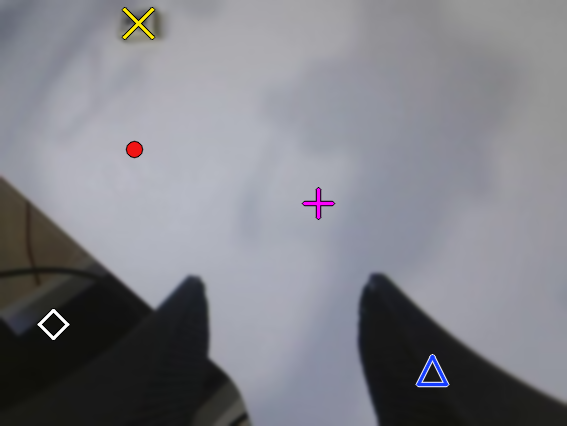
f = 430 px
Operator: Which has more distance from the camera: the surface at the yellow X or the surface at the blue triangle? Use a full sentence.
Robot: Between the surface at the blue triangle and the surface at the yellow X, the one lying at greater depth is the surface at the yellow X.
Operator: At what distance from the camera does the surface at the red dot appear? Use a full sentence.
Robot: The camera sees the surface at the red dot at a depth of 35.9 cm.
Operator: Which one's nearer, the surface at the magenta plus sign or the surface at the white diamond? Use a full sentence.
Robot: Of the surface at the magenta plus sign and the surface at the white diamond, the lower depth value goes to the surface at the magenta plus sign.
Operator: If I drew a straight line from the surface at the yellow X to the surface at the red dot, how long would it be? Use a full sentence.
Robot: The surface at the red dot lies at a distance from the surface at the yellow X of about 9.9 cm.
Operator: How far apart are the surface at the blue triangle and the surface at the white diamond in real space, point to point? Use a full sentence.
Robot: The distance of the surface at the blue triangle from the surface at the white diamond is about 68.6 cm.
